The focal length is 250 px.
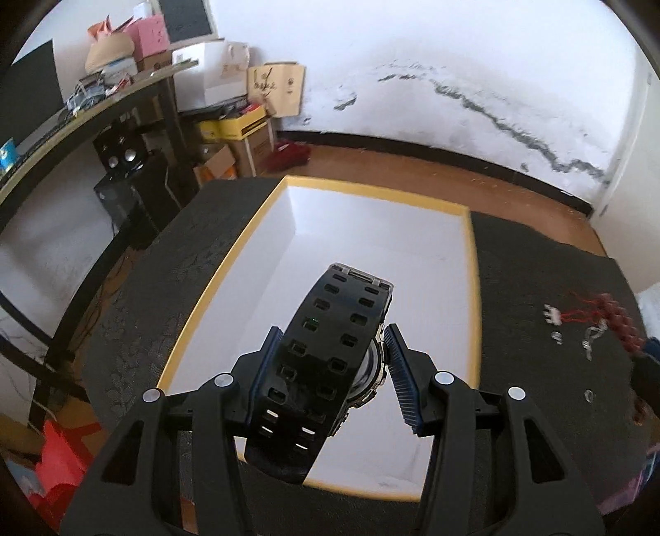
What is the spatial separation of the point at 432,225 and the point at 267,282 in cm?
23.3

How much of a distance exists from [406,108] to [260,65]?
895mm

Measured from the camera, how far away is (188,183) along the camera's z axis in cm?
84.4

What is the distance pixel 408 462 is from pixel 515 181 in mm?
1785

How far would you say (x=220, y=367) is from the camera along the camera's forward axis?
0.829ft

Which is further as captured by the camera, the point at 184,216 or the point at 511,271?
the point at 184,216

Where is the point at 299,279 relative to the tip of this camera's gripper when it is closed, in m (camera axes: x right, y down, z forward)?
(-0.043, -0.018, 0.216)

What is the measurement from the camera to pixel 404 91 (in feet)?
3.780

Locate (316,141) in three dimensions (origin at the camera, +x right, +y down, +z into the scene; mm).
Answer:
(-98, -847, 1549)

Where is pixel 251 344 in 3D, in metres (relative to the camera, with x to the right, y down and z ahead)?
(-0.098, 0.094, 0.289)

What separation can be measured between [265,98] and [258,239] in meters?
1.368

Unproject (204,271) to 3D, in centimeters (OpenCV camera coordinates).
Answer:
(-19.9, 0.7, 36.4)

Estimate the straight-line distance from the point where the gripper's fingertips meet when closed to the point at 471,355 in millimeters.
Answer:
132

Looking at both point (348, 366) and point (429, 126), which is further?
point (429, 126)

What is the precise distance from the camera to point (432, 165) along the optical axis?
141.9cm

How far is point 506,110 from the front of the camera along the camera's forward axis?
100.1cm

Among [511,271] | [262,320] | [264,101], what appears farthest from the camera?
[264,101]

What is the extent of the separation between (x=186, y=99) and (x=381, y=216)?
1186 mm

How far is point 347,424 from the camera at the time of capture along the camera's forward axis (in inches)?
9.05

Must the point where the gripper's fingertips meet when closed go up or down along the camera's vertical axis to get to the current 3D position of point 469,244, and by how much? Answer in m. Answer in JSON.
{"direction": "up", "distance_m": 0.059}

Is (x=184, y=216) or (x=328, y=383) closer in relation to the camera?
(x=328, y=383)

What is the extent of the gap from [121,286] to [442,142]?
65.44 inches

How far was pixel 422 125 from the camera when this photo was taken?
50.50 inches

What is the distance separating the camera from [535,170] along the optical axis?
118.6 centimetres

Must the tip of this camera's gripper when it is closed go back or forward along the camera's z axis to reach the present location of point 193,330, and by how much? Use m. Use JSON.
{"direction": "forward", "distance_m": 0.070}

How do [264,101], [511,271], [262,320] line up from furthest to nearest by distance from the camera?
[264,101] → [511,271] → [262,320]

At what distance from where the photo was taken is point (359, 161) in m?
1.433
